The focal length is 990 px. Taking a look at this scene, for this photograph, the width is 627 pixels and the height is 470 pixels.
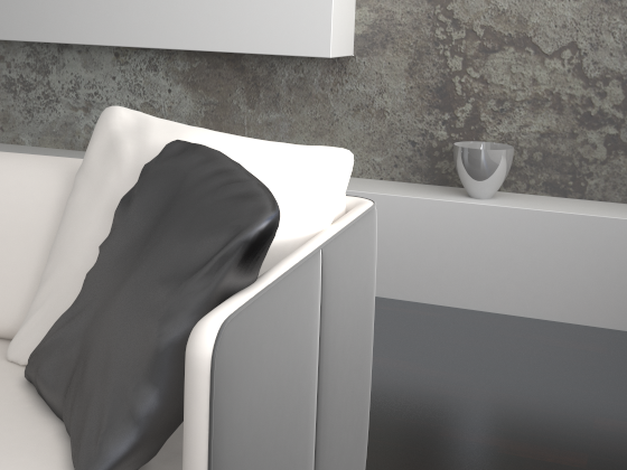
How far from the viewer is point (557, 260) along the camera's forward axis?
3.44m

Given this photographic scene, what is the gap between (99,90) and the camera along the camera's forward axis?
13.9ft

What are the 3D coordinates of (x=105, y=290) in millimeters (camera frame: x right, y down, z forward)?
(-341, 90, 1630)

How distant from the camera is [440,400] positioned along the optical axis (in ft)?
9.05

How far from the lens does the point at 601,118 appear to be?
356cm

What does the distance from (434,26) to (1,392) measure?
2450 millimetres

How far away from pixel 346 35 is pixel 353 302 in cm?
205

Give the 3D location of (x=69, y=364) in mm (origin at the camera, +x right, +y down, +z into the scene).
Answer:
(-390, 205, 1606)

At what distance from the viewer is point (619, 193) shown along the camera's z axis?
360cm

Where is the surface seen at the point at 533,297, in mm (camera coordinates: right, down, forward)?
(768, 213, 3496)

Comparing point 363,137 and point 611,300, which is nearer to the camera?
point 611,300

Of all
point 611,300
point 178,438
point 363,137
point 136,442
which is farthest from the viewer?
point 363,137

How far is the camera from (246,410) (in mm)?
1343

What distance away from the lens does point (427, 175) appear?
3822mm

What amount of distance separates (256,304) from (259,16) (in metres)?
2.45

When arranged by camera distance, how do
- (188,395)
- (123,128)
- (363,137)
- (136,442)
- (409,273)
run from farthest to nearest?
(363,137)
(409,273)
(123,128)
(136,442)
(188,395)

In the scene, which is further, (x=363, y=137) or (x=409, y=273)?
(x=363, y=137)

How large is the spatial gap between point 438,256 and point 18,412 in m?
2.17

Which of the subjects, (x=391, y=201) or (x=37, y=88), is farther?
(x=37, y=88)

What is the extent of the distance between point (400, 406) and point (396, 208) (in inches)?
41.4

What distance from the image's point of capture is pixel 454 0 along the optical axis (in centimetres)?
365

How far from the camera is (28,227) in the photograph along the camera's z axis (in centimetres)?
198

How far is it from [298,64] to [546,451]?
1972mm
